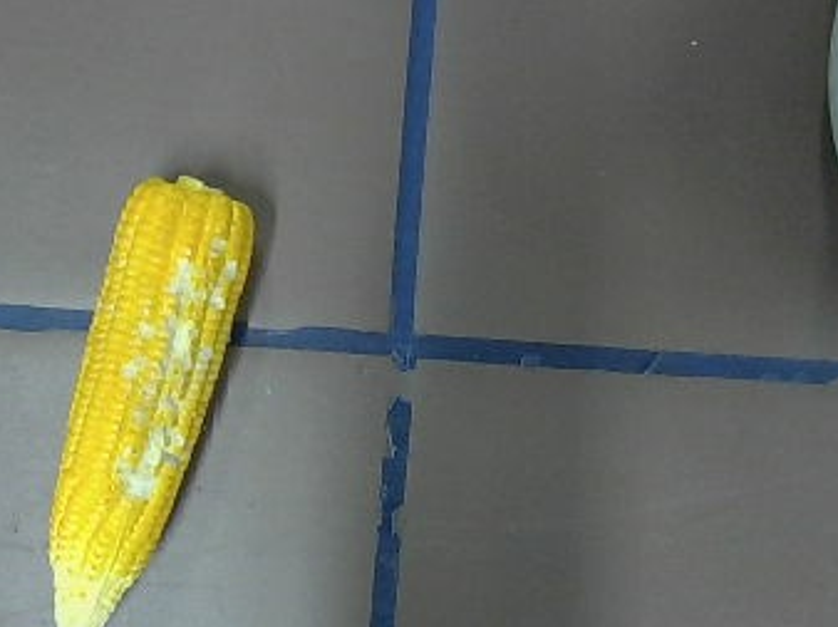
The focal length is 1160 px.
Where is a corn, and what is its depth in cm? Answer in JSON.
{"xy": [184, 239], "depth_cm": 42.8}
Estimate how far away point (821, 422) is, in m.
0.471
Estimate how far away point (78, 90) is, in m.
0.447
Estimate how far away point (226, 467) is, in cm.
46.6
